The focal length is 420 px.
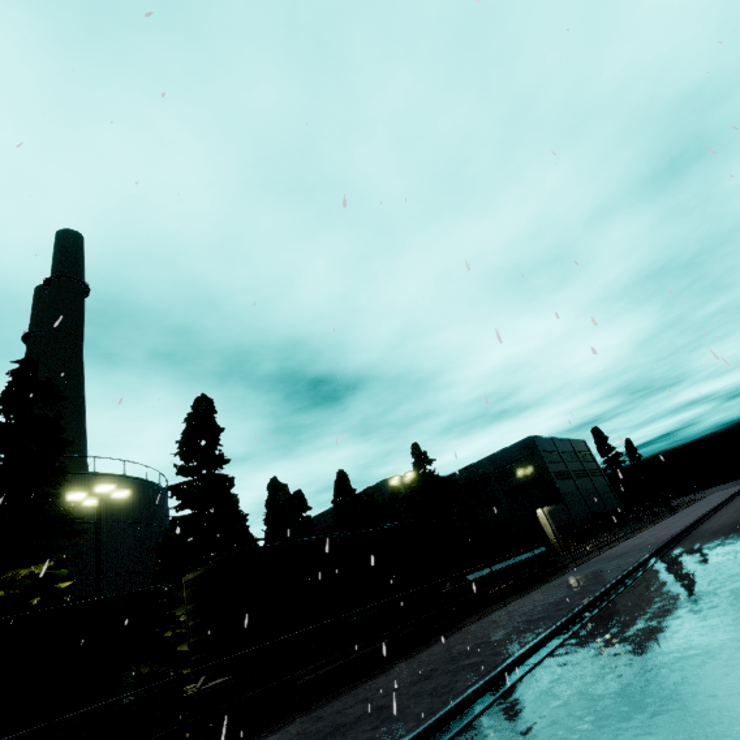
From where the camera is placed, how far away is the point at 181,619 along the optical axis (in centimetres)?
2083

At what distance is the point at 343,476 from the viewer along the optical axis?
49.7 m

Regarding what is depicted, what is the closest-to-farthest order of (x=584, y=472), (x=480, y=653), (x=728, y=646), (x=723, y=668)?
(x=723, y=668) → (x=728, y=646) → (x=480, y=653) → (x=584, y=472)

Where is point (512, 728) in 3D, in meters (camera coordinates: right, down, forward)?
(2.51, 6.42, 7.51)

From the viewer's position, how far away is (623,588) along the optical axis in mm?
16931

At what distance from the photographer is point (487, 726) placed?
26.1ft

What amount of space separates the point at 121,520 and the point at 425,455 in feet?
92.9

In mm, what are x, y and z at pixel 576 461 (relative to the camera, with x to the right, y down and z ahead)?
(34218, 15821, 70752)

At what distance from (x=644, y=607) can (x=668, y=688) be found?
23.4 ft

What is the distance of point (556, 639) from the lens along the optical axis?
40.6 feet

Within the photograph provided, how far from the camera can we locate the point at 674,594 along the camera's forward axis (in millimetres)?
13548

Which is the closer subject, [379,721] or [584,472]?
[379,721]

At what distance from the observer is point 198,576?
14.7m

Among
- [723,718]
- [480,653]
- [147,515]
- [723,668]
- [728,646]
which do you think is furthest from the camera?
[147,515]

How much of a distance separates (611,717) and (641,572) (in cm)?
1544

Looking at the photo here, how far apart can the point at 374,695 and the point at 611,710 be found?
276 inches

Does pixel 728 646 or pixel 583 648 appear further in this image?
pixel 583 648

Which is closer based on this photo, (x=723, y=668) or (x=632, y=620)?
(x=723, y=668)

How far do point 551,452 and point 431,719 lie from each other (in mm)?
63246

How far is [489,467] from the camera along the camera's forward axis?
217ft

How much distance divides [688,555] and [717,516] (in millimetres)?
20145

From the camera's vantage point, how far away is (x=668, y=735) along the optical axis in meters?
5.79

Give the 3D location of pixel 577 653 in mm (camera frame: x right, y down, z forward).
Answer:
(5178, 7185, 10666)
